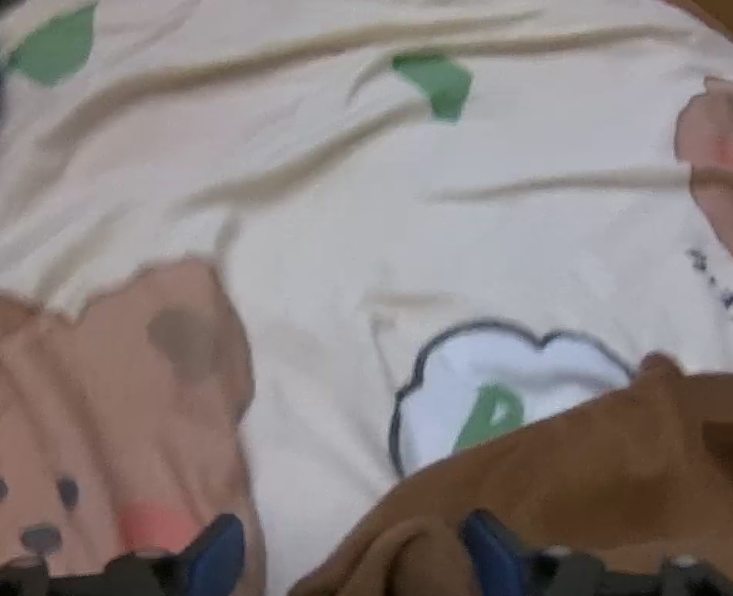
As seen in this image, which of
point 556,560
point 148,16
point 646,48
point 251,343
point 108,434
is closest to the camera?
point 556,560

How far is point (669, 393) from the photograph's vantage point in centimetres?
20.0

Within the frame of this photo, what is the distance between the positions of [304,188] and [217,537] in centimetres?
16.5

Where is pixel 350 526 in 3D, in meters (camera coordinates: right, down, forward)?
(-0.005, 0.075, 0.176)

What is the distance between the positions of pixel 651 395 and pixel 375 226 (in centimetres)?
13.1

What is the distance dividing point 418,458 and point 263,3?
0.258m

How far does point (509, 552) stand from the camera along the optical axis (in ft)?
0.343

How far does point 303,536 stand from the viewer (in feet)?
0.563

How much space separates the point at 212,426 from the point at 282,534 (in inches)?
1.71

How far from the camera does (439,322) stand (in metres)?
0.221

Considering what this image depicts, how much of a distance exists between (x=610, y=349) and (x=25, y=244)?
0.820ft

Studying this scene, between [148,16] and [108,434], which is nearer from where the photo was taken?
[108,434]

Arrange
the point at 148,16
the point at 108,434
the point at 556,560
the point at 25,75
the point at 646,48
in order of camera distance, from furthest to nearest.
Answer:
the point at 646,48 → the point at 148,16 → the point at 25,75 → the point at 108,434 → the point at 556,560

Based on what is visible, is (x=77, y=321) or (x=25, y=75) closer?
(x=77, y=321)

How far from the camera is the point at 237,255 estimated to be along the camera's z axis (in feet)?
0.726

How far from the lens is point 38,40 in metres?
0.244

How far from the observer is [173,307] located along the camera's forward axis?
202mm

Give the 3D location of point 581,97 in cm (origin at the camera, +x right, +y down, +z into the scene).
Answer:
(12.7, -12.3, 30.8)

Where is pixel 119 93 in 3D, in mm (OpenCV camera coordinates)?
(-114, -100, 238)

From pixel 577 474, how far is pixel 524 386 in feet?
0.162

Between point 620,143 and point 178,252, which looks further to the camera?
point 620,143

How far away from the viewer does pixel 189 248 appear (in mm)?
215

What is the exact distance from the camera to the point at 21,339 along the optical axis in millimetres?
183
